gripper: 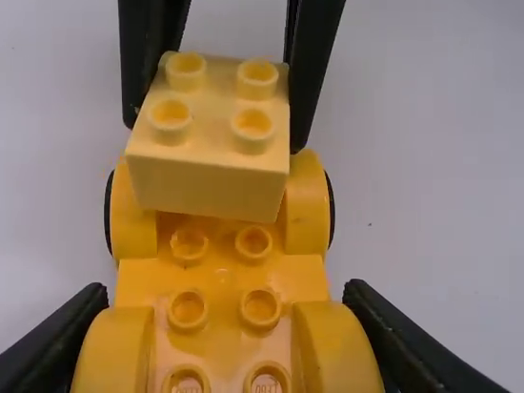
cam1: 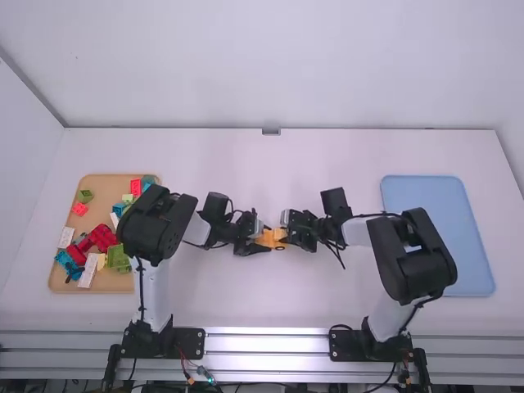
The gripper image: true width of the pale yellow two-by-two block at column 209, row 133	33 mm
